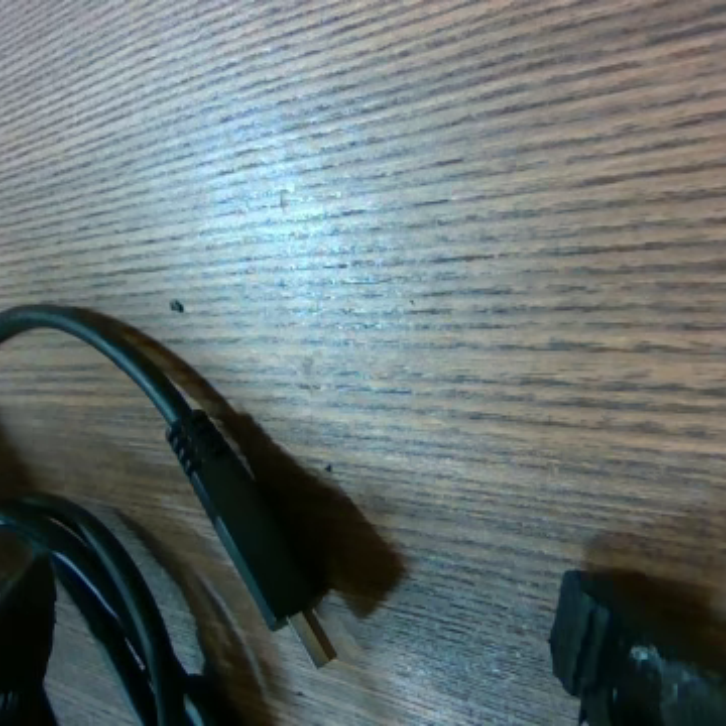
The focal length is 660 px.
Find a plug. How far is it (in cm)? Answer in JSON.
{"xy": [279, 583], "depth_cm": 11.8}
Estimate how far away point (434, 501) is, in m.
0.109
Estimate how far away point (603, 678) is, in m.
0.085
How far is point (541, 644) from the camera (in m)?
0.102
